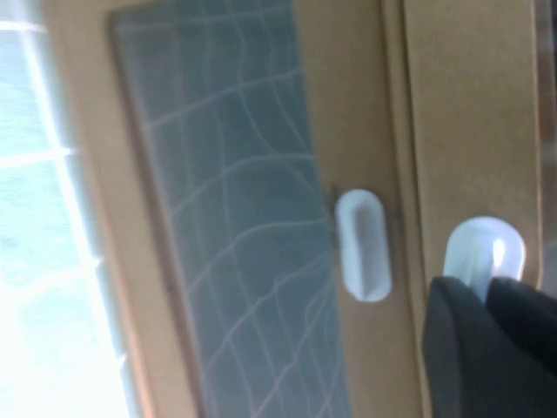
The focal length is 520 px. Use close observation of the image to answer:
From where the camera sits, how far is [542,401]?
0.150 ft

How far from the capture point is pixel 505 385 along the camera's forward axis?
45mm
